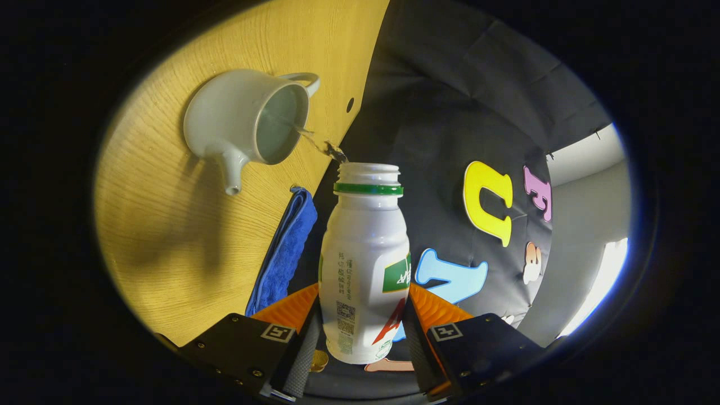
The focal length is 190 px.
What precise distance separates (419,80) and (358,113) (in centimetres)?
29.2

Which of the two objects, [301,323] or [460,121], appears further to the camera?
[460,121]

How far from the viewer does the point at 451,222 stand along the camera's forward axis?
491mm

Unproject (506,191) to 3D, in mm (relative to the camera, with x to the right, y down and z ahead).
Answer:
(585, -71, 545)

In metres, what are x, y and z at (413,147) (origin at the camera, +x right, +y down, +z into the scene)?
(0.174, -0.227, 0.550)

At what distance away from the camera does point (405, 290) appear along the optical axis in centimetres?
9.3

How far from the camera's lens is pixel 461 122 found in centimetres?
52.6

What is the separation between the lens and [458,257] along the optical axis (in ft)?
1.524

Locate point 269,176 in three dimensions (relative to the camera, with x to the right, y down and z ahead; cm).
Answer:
(-13.8, -5.2, 24.2)

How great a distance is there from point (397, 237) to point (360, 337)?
3.23 inches

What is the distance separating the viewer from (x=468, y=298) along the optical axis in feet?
1.436

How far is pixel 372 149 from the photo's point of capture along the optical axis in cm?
55.2

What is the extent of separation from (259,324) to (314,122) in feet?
1.203

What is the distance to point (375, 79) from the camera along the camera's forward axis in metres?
0.490

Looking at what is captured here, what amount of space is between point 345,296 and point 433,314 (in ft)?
0.174

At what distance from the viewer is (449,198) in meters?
0.513

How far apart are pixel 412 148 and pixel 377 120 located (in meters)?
0.161

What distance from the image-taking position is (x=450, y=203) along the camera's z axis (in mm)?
508

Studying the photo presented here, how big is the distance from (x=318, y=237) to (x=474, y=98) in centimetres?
83.4

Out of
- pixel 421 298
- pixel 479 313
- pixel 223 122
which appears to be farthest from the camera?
pixel 479 313

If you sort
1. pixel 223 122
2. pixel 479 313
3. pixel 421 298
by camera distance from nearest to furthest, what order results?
pixel 223 122, pixel 421 298, pixel 479 313

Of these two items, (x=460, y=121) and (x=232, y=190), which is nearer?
(x=232, y=190)
